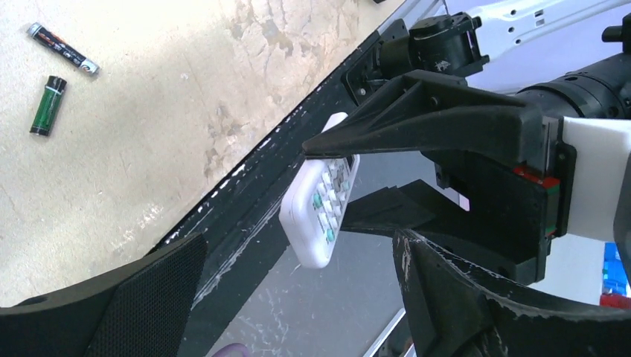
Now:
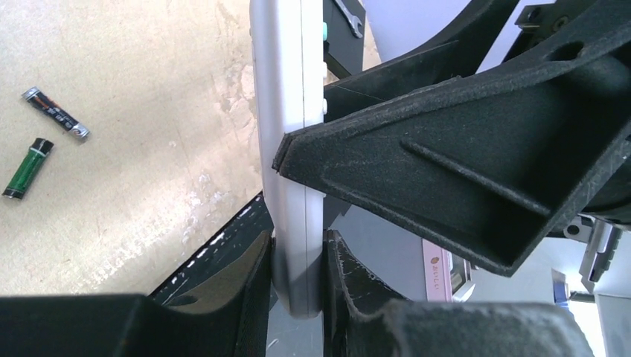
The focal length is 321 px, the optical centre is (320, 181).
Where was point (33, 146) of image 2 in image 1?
[48, 84]
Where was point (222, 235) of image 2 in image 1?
[243, 167]
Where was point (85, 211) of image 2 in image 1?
[108, 146]
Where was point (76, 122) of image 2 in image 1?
[83, 57]
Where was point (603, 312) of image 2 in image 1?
out of view
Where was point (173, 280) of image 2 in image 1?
[199, 209]
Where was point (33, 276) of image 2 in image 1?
[73, 205]
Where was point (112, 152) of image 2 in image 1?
[125, 87]
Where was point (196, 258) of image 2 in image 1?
[219, 189]
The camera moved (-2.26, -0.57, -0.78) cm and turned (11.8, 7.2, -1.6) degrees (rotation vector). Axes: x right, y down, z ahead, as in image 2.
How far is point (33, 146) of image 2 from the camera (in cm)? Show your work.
In image 1: (48, 84)
Lens distortion: small
Without the rotation = (48, 84) rotated by (-11.8, -7.2, 1.6) degrees = (-12, 137)
Shift in x = -12 − 33 = -45 px
Pixels from centre = -12 − 320 = -332 px
Depth = (focal length × move right − pixels from centre × move ahead) ÷ shift = (321 × (-2.26) − (-332) × (-0.78)) ÷ (-45) = (-725.46 − 258.96) ÷ (-45) = -984.42 ÷ (-45) = 21.9 cm
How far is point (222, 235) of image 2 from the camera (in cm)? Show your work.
In image 1: (243, 167)
Lens distortion: small
Without the rotation = (243, 167) rotated by (-11.8, -7.2, 1.6) degrees = (197, 232)
Shift in x = 197 − 222 = -25 px
Pixels from centre = 197 − 320 = -123 px
Depth = (focal length × move right − pixels from centre × move ahead) ÷ shift = (321 × (-2.26) − (-123) × (-0.78)) ÷ (-25) = (-725.46 − 95.94) ÷ (-25) = -821.4 ÷ (-25) = 32.9 cm
